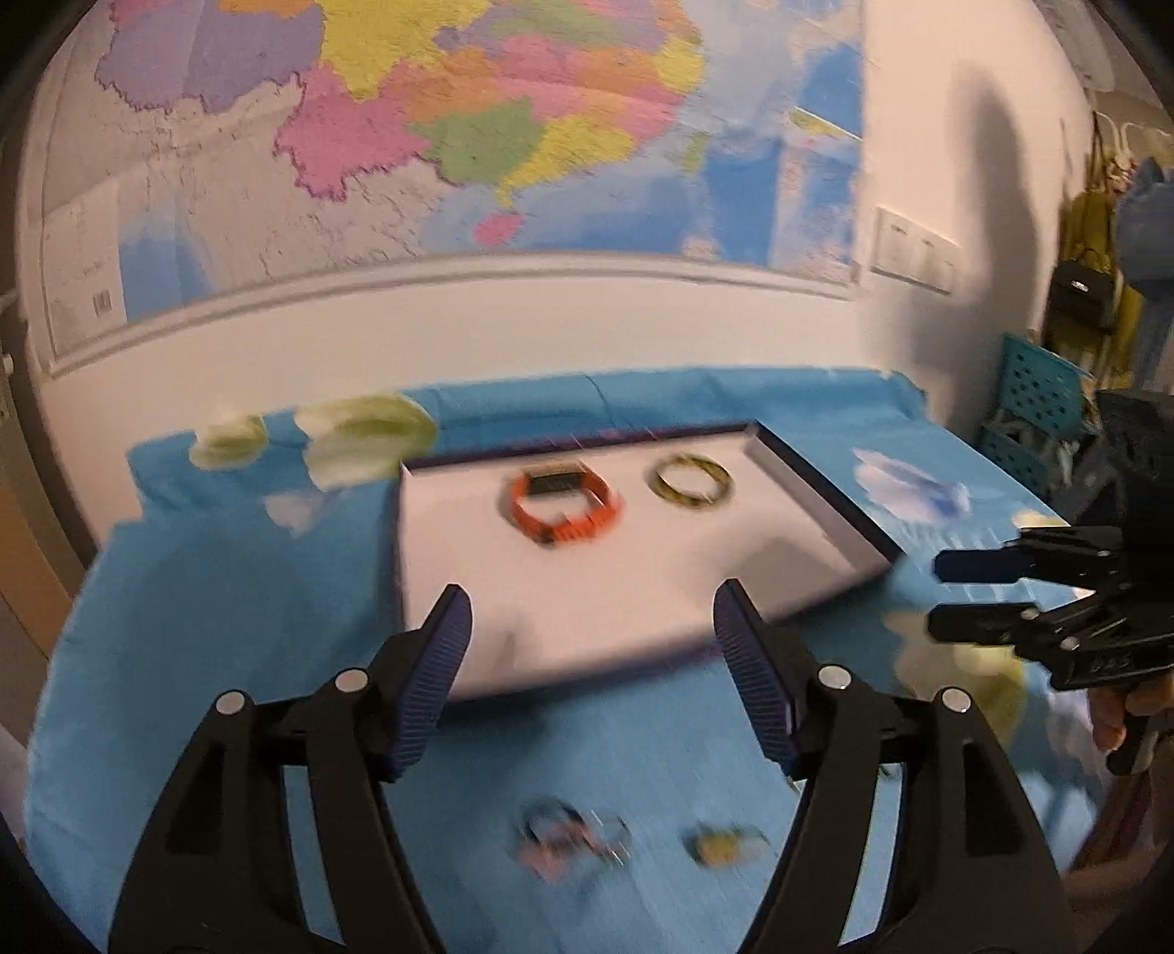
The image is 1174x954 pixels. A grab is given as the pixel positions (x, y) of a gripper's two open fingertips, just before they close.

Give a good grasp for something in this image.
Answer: [[497, 505], [632, 510]]

